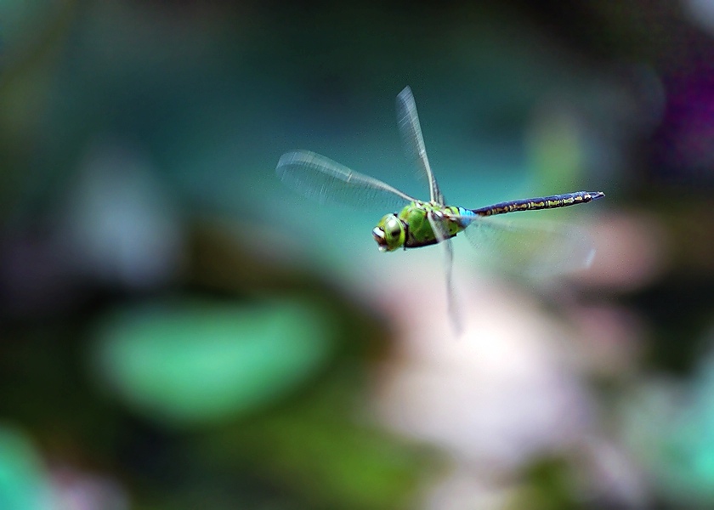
the dragonfly near 441,214 camera depth (cm) = 31.2
object width the dragonfly near 441,214 (cm) = 9.4
